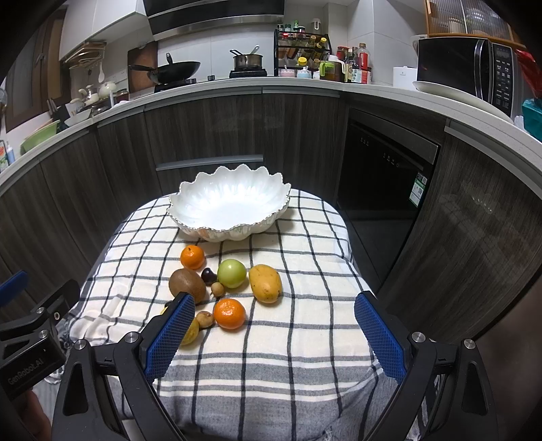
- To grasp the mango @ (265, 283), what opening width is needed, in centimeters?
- Best guess: 4.8 cm.
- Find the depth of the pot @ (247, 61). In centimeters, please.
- Approximately 84.2 cm.
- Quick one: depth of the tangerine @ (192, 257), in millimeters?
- Depth: 357 mm.
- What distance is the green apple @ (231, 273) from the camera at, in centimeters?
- Approximately 32.2 cm.
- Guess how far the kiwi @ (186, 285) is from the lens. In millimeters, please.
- It's about 289 mm away.
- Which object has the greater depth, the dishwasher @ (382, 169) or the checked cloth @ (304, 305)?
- The dishwasher lies farther out.
